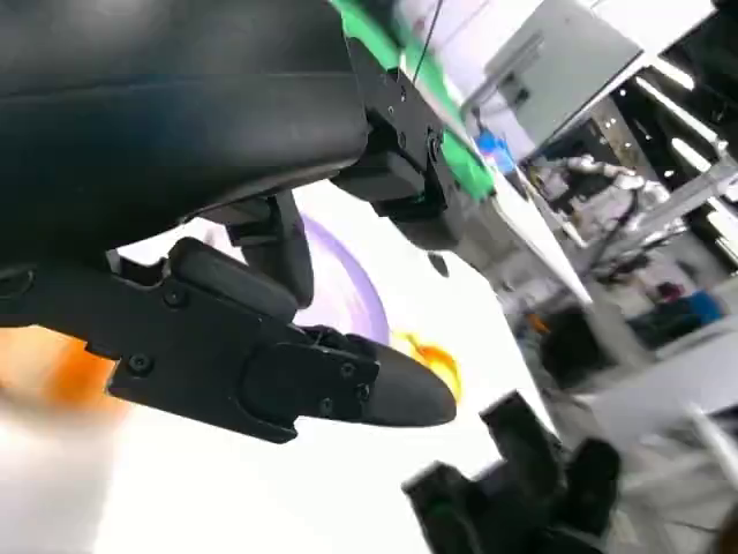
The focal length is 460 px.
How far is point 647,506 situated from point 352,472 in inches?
132.35

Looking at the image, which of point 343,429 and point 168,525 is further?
point 343,429

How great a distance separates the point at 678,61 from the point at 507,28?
3.559m

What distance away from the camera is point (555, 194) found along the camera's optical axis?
275.5cm

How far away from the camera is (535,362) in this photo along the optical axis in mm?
2670

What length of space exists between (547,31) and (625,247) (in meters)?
1.257

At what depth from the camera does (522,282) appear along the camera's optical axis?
274.3 cm

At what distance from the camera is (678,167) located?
4366 mm

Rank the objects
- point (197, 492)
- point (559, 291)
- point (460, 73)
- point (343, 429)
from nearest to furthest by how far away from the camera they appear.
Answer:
point (197, 492), point (343, 429), point (460, 73), point (559, 291)

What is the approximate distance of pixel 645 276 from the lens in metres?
4.582

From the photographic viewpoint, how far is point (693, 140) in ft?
14.145

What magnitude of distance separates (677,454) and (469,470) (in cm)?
301.8

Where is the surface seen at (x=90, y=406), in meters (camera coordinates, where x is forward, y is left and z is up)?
(0.236, 0.149, -0.068)

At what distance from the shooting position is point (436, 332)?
610 millimetres

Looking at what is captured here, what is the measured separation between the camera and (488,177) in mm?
1068

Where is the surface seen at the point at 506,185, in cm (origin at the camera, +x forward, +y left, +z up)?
(147.4, -42.7, 30.5)

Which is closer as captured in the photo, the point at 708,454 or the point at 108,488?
the point at 108,488

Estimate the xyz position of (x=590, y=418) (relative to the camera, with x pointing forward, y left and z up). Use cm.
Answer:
(306.4, -146.5, -95.1)

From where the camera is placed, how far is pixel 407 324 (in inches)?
22.02

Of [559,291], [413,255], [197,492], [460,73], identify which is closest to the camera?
[197,492]

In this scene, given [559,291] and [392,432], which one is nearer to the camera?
[392,432]

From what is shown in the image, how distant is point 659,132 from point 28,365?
5444 mm

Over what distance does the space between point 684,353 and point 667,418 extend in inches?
16.34
